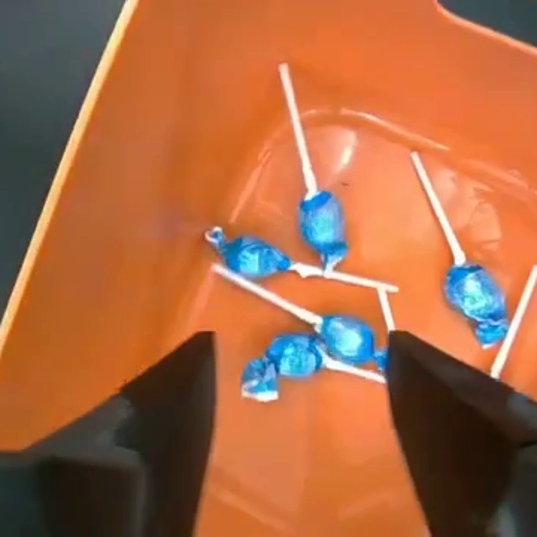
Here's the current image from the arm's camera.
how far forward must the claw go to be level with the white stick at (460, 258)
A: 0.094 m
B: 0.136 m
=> A
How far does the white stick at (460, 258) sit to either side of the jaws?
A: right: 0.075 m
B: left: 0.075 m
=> A
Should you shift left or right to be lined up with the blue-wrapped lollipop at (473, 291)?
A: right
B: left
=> A
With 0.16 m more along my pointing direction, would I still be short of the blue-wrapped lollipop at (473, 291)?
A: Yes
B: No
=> B
